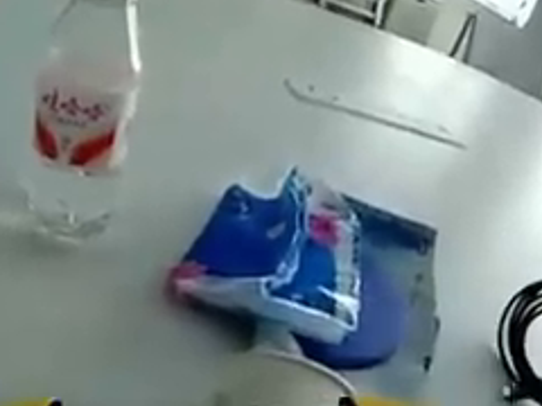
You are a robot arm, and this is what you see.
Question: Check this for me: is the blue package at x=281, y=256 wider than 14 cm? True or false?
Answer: false

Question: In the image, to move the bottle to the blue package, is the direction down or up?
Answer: down

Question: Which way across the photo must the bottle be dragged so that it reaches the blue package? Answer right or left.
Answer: right

